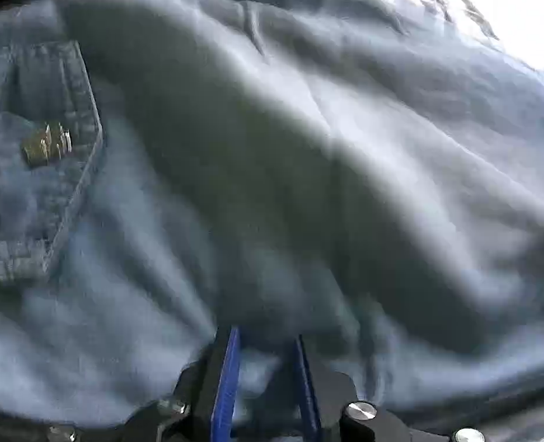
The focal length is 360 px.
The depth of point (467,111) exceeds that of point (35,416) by 102 mm.
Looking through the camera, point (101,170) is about 129 mm away.
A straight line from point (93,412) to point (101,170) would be 89 mm long.
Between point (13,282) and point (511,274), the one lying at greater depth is point (511,274).
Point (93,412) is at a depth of 95 mm.
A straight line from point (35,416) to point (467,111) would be 262 mm long.
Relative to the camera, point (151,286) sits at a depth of 116 mm.
